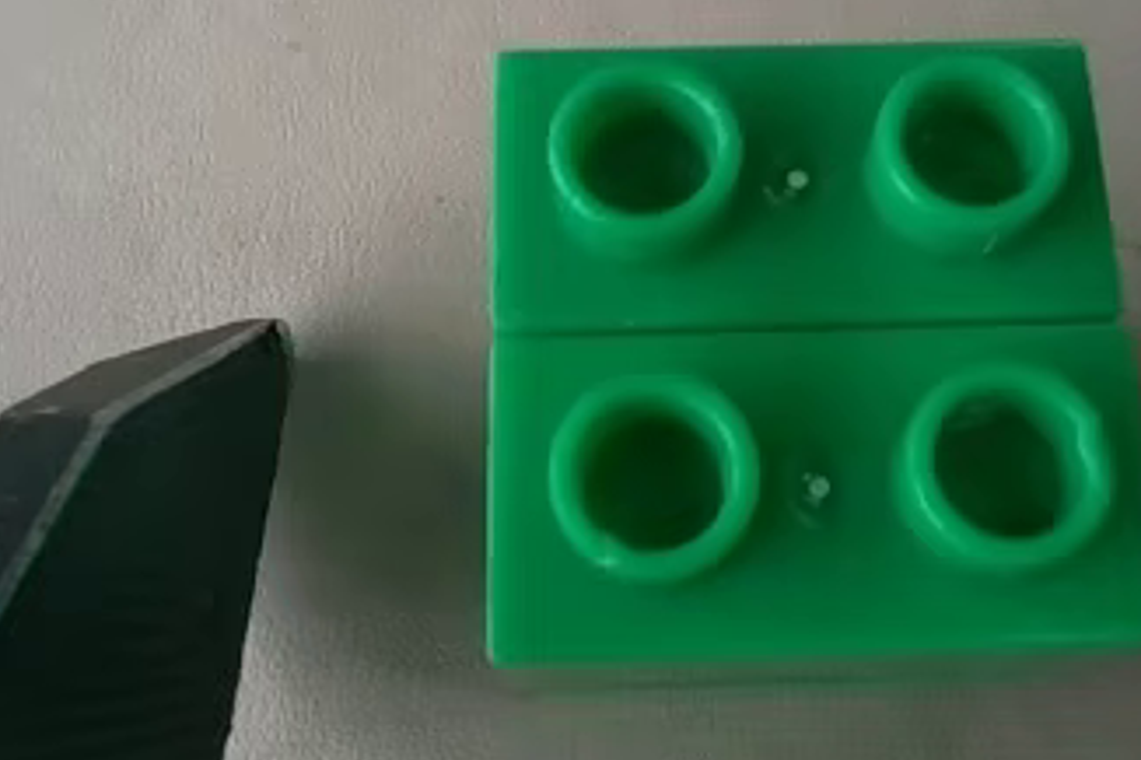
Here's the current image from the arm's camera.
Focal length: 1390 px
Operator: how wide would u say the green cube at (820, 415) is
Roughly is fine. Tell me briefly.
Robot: 36 millimetres, roughly.
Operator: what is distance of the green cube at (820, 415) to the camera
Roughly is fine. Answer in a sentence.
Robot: The camera is 77 millimetres from the green cube at (820, 415).
